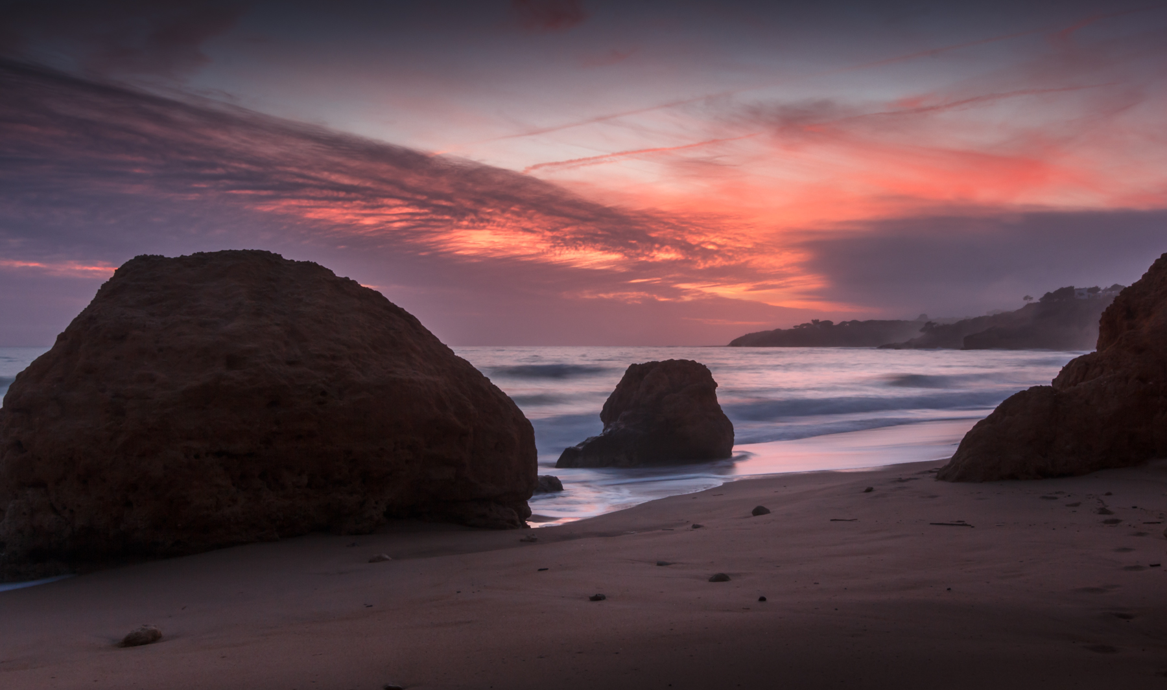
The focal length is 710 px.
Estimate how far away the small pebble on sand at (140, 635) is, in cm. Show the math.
Opposite edges: (119, 643), (162, 634)
Physical size ~ 18.4 cm
Size in pixels = sqrt((162 - 119)**2 + (643 - 634)**2) = 44 px
Depth = focal length * physical size / size in pixels = 710 * 18.4 / 44 = 296.9 cm
